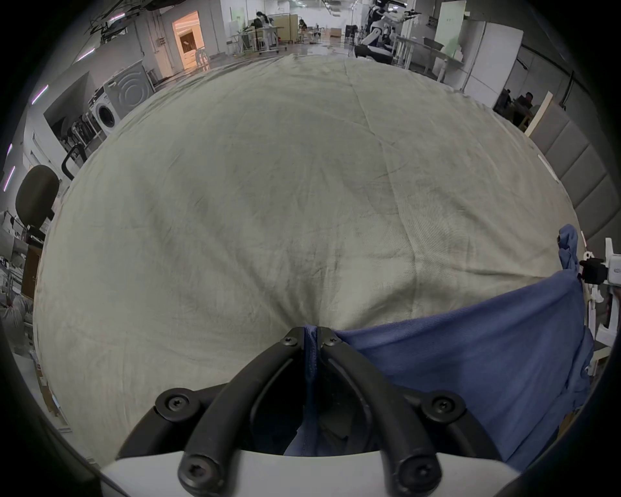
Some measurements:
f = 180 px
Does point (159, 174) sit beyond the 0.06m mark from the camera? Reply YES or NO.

YES.

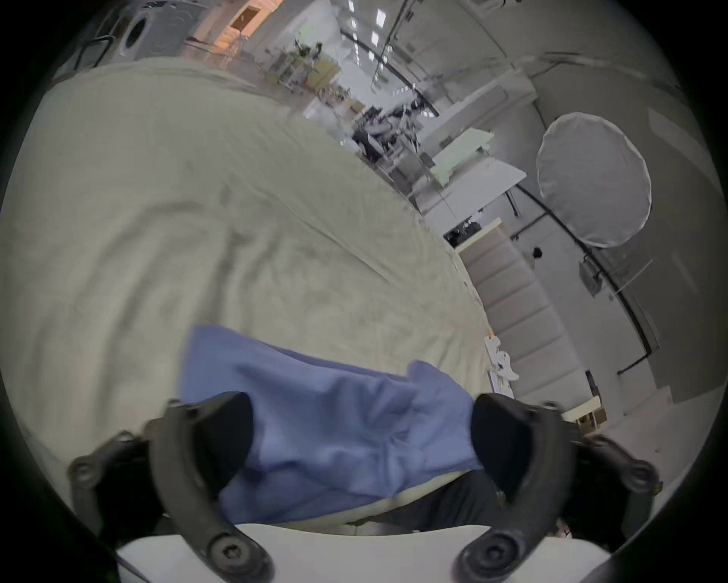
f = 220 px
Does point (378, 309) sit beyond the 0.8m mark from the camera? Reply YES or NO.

NO.

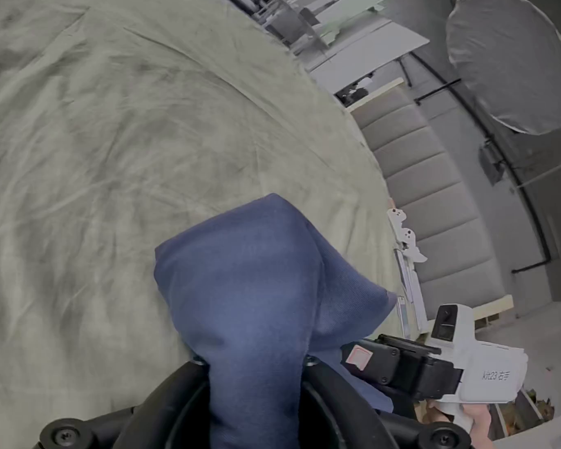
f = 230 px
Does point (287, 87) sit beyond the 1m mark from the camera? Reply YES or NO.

NO.

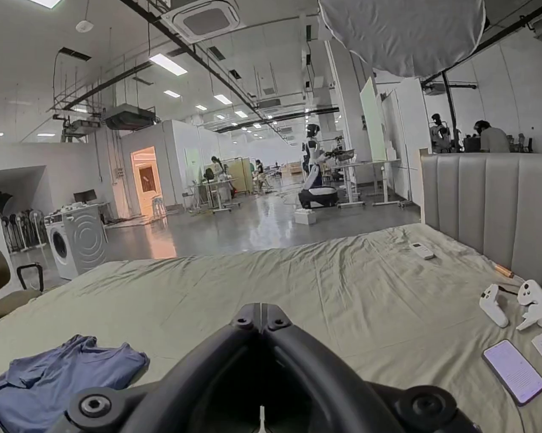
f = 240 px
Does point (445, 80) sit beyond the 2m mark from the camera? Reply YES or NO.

NO.

